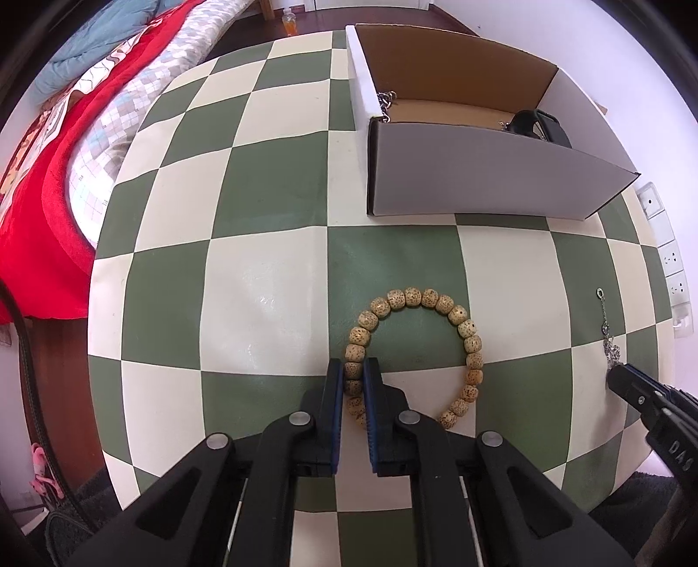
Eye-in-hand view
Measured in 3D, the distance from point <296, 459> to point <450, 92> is 24.8 cm.
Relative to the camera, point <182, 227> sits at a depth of 14.9 cm.
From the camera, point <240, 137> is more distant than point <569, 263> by 3.0 cm.
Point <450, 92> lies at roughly 15.7 cm from the camera.
